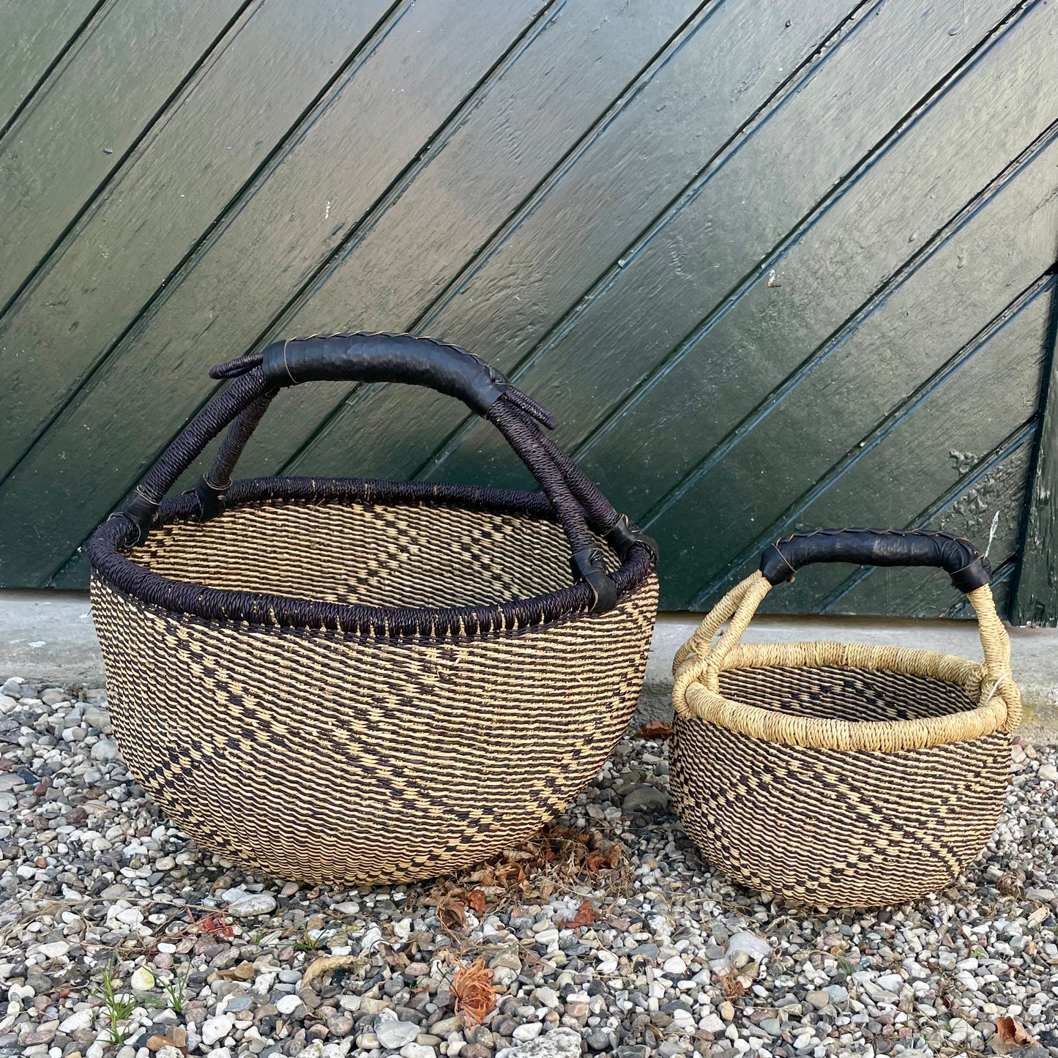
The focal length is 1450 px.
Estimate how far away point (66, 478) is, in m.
1.511
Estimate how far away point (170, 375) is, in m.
1.472
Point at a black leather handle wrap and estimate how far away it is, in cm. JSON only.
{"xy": [386, 365], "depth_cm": 106.4}
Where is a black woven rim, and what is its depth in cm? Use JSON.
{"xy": [337, 613], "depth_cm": 100.0}
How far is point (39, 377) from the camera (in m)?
1.481
